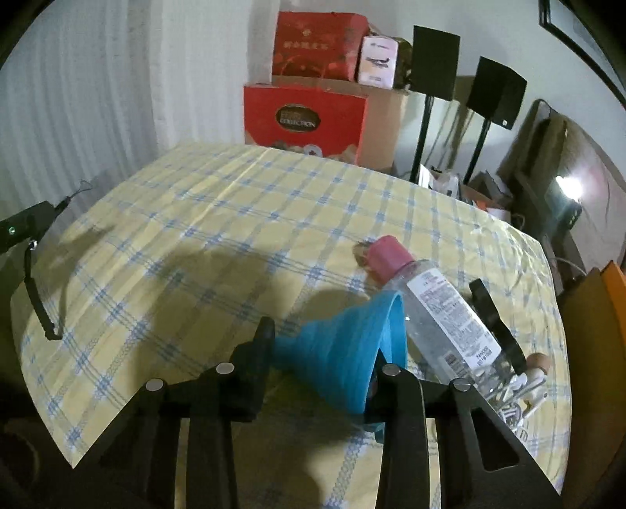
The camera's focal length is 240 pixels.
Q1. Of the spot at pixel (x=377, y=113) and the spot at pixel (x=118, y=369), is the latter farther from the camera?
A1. no

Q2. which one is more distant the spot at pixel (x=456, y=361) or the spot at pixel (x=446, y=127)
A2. the spot at pixel (x=446, y=127)

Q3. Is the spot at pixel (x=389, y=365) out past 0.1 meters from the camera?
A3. no

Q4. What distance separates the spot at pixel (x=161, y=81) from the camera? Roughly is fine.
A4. approximately 0.25 meters

